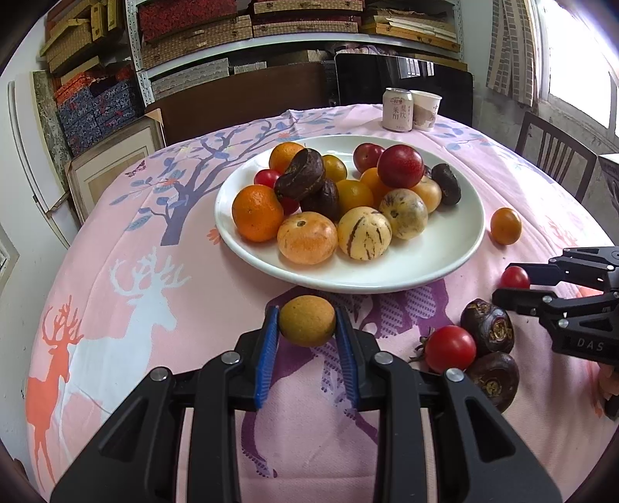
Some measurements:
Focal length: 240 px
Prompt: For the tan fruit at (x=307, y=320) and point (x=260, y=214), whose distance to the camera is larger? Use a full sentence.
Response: Of the tan fruit at (x=307, y=320) and point (x=260, y=214), the one with the larger depth is point (x=260, y=214).

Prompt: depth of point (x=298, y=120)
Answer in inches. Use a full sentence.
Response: The estimated depth of point (x=298, y=120) from the camera is 19.0 in.

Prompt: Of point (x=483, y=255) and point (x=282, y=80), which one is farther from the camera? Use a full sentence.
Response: Between point (x=483, y=255) and point (x=282, y=80), the one that lies farther from the camera is point (x=282, y=80).

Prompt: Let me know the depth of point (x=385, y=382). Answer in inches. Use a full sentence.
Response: Point (x=385, y=382) has a depth from the camera of 2.6 in.

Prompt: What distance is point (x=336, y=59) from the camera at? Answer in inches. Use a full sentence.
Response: The range from the camera to point (x=336, y=59) is 32.3 in.

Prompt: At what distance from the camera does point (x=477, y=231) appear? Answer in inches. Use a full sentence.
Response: From where the picture was taken, point (x=477, y=231) is about 5.9 in away.

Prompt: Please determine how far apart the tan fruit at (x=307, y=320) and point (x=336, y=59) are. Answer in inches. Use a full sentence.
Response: The direct distance between the tan fruit at (x=307, y=320) and point (x=336, y=59) works out to 46.6 in.

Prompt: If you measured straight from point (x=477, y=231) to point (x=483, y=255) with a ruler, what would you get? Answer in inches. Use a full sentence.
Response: The actual distance between point (x=477, y=231) and point (x=483, y=255) is close to 1.6 in.

